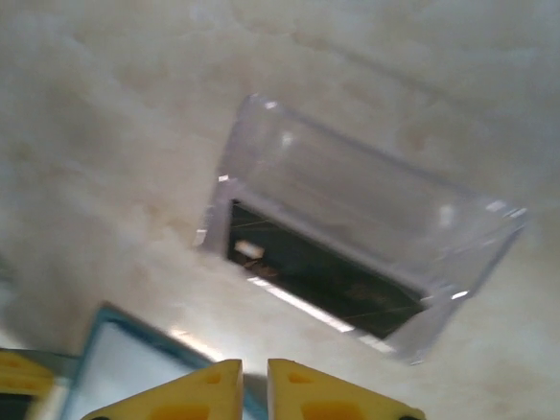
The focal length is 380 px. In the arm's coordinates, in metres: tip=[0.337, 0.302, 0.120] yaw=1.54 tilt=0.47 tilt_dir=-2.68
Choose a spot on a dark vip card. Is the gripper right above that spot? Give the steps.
Dark vip card: at (359, 296)
Spot straight below the gripper: (295, 304)
Error right in the picture: about 0.028 m
Error up in the picture: about 0.007 m
Picture right, in the arm's axes = (cos(yaw), sin(yaw)) = (cos(1.54), sin(1.54)) = (0.031, 1.000)
Picture up, in the arm's axes = (-sin(yaw), cos(yaw)) = (-1.000, 0.031)
Move = error right * picture right + error up * picture up = 0.028 * (0.031, 1.000) + 0.007 * (-1.000, 0.031) = (-0.006, 0.028) m
Goal = tip + move = (0.337, 0.302) + (-0.006, 0.028) = (0.331, 0.330) m
Length of the move = sqrt((-0.006)^2 + 0.028^2) = 0.029 m
Lined up (within 0.02 m)? 0.029 >= 0.02, so no
